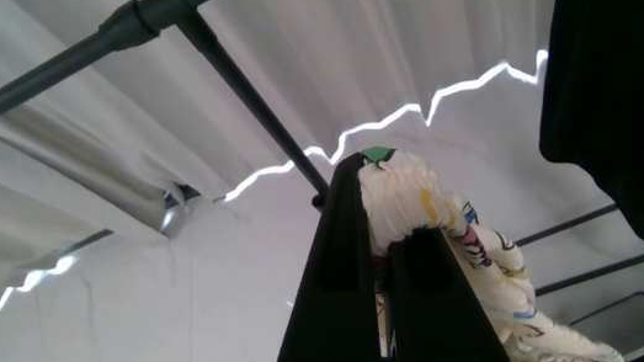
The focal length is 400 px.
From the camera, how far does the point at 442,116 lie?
5.040ft

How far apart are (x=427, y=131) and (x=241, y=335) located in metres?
1.02

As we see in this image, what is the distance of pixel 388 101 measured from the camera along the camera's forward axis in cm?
155.5

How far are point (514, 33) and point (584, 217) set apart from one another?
66.5 centimetres

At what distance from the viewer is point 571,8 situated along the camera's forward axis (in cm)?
62.5

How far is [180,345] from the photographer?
1.52m

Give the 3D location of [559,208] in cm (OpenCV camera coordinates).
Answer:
(73.5, 8.6, 120.9)

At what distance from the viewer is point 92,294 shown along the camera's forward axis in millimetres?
1807

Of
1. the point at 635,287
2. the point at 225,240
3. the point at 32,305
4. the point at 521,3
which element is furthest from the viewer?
the point at 32,305

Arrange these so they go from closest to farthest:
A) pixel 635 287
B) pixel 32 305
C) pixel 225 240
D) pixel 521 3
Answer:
1. pixel 635 287
2. pixel 521 3
3. pixel 225 240
4. pixel 32 305

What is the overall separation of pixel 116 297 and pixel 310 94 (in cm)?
121.3

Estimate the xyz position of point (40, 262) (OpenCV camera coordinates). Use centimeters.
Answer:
(-131.9, 38.4, 190.2)

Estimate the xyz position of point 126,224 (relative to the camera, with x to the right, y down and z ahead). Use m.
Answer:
(-0.805, 0.181, 1.671)

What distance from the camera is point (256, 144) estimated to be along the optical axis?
161.1cm

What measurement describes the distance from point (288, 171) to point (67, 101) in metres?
0.82

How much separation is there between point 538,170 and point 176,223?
1472mm

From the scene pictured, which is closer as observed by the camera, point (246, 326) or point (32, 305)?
point (246, 326)

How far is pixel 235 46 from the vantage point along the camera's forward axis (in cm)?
120.4

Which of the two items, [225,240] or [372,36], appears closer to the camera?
[372,36]

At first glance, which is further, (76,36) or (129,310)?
(129,310)

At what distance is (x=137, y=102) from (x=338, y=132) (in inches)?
29.15

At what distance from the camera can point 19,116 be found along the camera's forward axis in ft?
4.04

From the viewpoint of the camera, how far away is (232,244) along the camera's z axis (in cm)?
164.0
